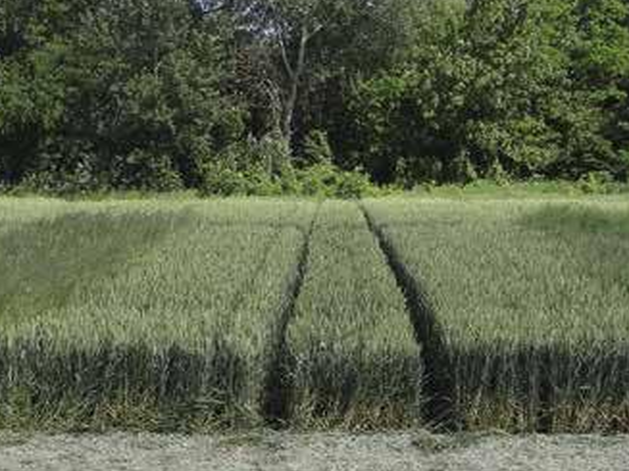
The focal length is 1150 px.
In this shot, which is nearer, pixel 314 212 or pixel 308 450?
pixel 308 450

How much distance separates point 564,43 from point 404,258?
1268 inches

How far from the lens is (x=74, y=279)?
1337cm

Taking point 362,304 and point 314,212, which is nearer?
point 362,304

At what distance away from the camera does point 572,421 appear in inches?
357

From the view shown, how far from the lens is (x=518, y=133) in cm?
4320

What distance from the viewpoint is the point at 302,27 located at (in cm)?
4359

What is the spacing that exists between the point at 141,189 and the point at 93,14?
6919 millimetres

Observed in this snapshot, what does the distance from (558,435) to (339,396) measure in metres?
1.74

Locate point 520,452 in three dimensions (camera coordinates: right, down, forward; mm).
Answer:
(1503, 1587, 8369)

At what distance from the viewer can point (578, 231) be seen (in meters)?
19.9

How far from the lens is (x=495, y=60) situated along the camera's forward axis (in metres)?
42.7

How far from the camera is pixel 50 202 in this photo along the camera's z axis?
1310 inches

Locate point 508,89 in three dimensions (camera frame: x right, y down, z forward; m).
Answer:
(7.18, -5.39, 42.72)

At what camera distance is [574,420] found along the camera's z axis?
9.06m

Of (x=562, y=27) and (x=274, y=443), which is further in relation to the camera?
(x=562, y=27)

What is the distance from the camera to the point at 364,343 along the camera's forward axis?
9133 mm

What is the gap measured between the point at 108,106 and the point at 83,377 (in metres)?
33.3

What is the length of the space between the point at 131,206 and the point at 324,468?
73.7ft

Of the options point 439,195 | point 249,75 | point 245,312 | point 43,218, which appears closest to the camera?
point 245,312

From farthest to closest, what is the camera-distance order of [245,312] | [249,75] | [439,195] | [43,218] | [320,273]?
[249,75] > [439,195] > [43,218] > [320,273] > [245,312]

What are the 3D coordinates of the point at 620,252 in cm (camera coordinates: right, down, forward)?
(423, 24, 1592)

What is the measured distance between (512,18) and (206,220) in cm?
2303
